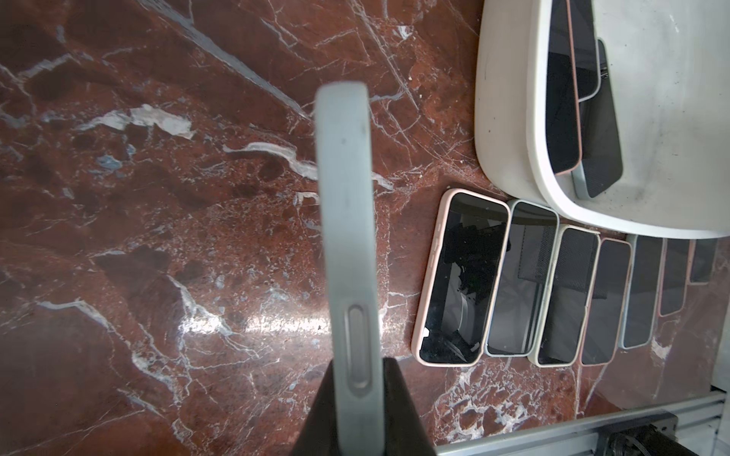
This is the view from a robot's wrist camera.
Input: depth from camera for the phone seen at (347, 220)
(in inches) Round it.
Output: The depth is 2 in.
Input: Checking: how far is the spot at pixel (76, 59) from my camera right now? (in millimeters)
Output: 139 mm or so.
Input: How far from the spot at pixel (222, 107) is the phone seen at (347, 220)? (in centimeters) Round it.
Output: My estimate is 16 cm.
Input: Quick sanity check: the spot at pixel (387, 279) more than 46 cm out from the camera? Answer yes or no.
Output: no
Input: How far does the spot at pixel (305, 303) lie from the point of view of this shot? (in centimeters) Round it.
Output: The depth is 20 cm.
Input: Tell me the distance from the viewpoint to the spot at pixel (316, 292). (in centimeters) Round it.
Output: It's about 20 cm away.
